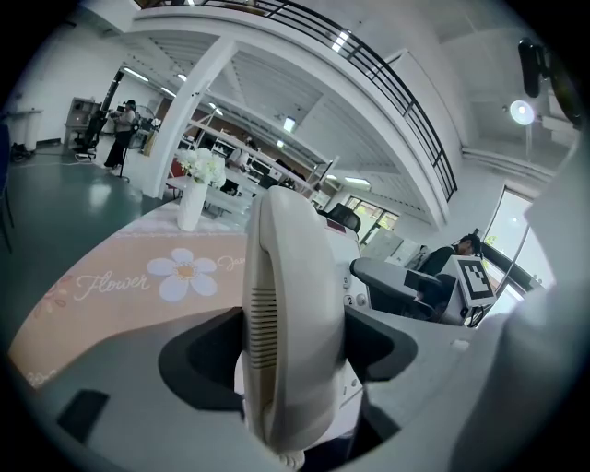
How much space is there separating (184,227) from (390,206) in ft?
15.764

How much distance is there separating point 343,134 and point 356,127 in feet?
1.618

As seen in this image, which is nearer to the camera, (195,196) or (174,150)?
(195,196)

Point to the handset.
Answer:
[290,314]

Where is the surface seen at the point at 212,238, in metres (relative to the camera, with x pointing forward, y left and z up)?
(0.470, 0.295, -0.005)

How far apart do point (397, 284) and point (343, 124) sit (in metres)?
3.071

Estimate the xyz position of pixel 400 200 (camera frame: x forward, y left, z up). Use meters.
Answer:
(3.366, -3.118, 1.056)

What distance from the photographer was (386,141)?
4.928 ft

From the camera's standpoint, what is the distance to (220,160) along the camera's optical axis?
35.1cm

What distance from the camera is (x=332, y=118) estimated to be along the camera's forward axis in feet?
6.930

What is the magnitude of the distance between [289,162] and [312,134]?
271.6 cm

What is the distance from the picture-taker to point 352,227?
1.205 m

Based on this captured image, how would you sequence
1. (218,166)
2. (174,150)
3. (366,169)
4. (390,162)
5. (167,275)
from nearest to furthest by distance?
(167,275)
(218,166)
(174,150)
(390,162)
(366,169)

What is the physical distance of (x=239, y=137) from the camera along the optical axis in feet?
16.231

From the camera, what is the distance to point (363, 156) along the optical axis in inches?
108.98

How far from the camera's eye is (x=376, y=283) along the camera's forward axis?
0.423 ft

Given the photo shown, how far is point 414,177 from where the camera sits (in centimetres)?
176.5

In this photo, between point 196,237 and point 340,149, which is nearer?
point 196,237
